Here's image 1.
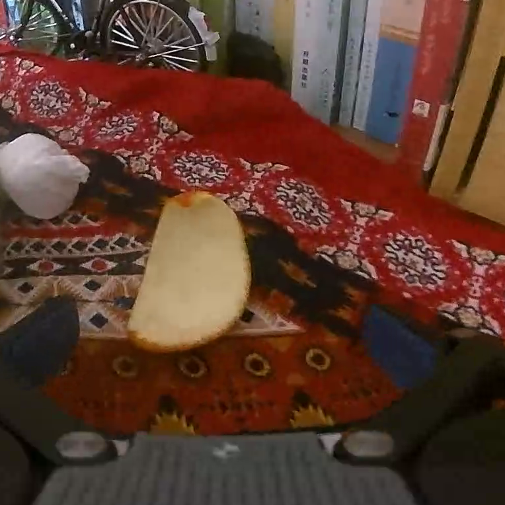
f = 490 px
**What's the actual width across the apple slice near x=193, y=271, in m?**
The physical width of the apple slice near x=193, y=271 comes out to 0.038 m.

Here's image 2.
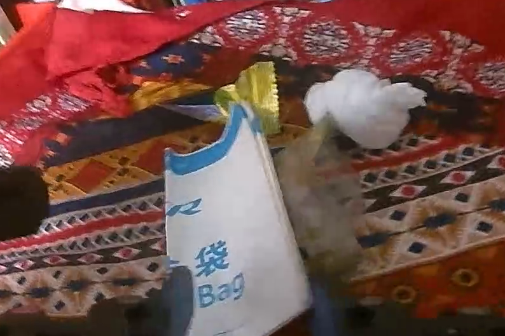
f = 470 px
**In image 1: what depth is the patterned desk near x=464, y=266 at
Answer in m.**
Measured from the camera, the patterned desk near x=464, y=266 is 0.177 m away.

